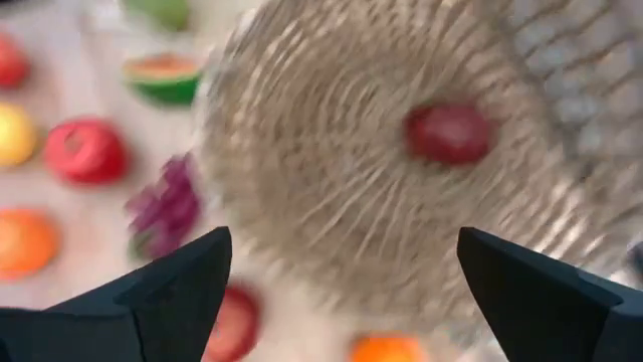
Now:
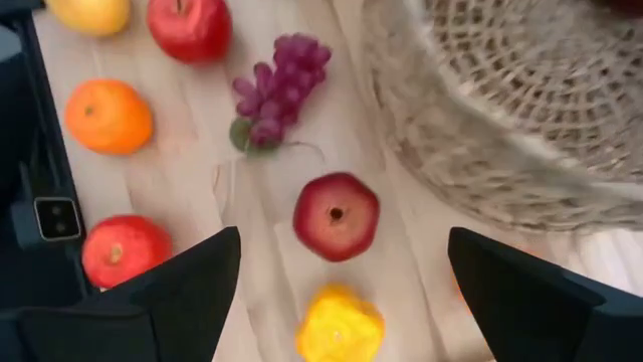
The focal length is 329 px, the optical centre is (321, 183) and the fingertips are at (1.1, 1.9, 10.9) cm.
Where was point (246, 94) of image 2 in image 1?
[136, 214]
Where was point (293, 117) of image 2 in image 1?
[184, 229]
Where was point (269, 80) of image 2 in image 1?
[156, 203]
